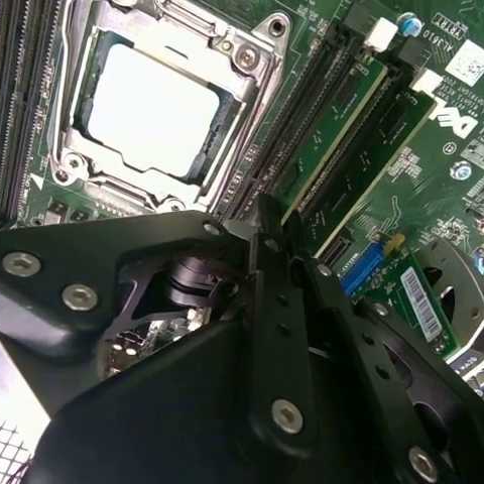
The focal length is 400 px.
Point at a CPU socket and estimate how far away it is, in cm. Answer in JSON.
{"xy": [169, 86], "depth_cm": 14.5}
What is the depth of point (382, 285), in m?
0.170
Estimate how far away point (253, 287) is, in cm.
9.5
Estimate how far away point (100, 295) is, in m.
0.073
